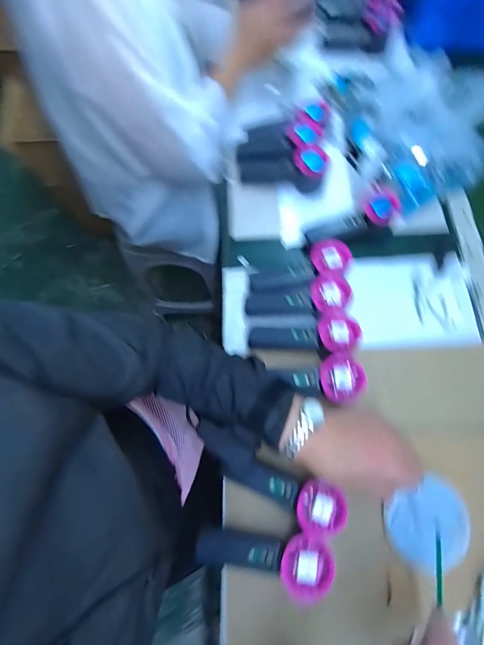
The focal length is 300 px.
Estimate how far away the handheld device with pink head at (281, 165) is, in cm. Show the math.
Endpoints: (241, 168), (329, 161)
Real size ≈ 15.4 cm
Apparent size = √((329 − 241)² + (168 − 161)²) = 88 px
Depth = focal length × real size / apparent size = 300 × 15.4 / 88 = 52.5 cm
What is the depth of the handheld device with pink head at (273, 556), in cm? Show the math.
Endpoints: (202, 531), (334, 580)
Real size ≈ 16.0 cm
Apparent size = √((334 − 202)² + (580 − 531)²) = 141 px
Depth = focal length × real size / apparent size = 300 × 16.0 / 141 = 34.0 cm
